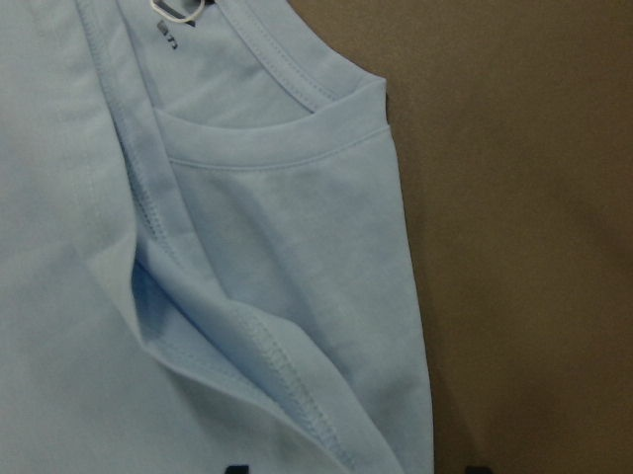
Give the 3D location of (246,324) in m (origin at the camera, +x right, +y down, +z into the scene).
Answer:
(-0.027, 0.034, 0.175)

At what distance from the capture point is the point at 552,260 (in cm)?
15.9

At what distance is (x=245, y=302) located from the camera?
177 millimetres

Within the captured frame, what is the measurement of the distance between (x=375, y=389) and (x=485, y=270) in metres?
0.058

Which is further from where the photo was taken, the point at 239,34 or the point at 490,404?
the point at 239,34

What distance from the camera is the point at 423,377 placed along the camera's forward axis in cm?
16.0

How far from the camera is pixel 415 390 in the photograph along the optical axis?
0.160 metres

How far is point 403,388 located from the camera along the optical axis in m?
0.161

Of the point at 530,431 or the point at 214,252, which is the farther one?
the point at 214,252

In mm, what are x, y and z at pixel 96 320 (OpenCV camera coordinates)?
(-91, 35, 188)

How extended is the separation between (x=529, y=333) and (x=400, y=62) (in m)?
0.112

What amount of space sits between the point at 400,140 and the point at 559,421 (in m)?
0.112

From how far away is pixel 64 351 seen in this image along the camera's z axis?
18.9 cm

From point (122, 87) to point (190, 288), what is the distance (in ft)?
0.318

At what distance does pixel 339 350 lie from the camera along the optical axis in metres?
0.167

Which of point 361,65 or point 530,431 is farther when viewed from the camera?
point 361,65

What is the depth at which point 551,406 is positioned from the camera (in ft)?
0.499

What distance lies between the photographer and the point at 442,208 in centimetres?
16.8

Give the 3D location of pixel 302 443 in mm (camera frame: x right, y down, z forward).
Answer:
(-6, 75, 164)

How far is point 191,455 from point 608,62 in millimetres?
212

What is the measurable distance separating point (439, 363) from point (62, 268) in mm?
159
